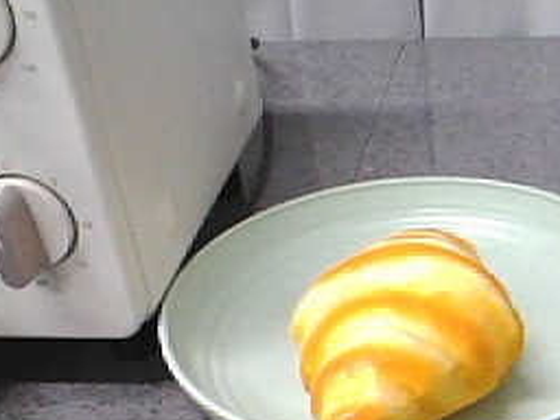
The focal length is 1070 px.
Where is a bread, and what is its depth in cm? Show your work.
Pixel: (405, 329)
Edges: (306, 386), (497, 282)
Span in pixels = sqrt((497 - 306)**2 + (386 - 282)**2) = 217 px
Actual span ~ 7.6 cm
Depth = focal length * actual span / span in pixels = 1070 * 7.6 / 217 = 37.5 cm
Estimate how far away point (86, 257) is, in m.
0.388
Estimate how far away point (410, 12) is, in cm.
72.6
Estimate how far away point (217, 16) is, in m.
0.489
